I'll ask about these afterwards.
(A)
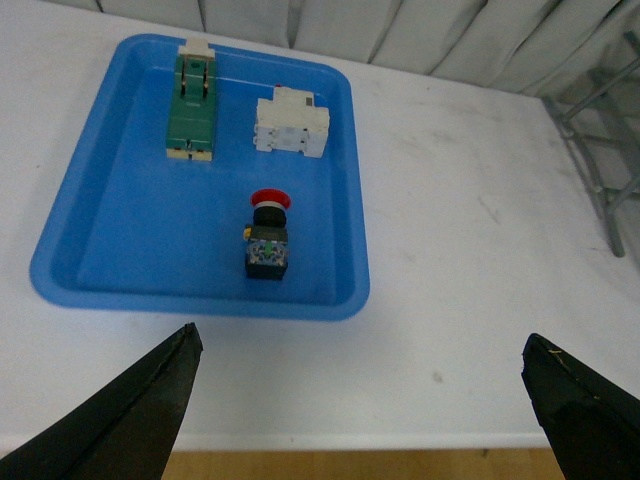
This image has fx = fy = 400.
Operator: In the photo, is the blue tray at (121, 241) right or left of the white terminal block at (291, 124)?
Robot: Left.
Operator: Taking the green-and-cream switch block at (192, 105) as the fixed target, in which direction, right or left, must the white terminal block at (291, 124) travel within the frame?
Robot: Left.
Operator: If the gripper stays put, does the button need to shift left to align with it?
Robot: No.
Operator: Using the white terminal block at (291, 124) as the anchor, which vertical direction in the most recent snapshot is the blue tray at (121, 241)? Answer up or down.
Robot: Down.
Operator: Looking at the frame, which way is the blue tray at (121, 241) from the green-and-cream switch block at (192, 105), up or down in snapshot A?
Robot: Down.
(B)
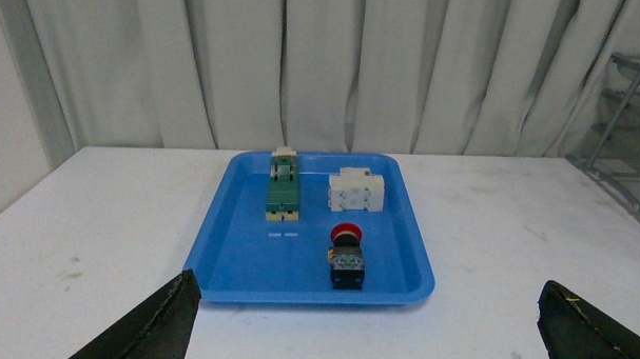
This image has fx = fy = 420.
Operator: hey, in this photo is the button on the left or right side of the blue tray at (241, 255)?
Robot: Right.
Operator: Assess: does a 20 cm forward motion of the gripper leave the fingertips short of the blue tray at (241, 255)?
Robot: Yes.
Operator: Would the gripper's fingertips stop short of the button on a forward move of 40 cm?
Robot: No.
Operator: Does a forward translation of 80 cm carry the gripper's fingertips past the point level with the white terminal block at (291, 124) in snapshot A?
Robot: Yes.
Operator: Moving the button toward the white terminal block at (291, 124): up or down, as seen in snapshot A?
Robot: Up.
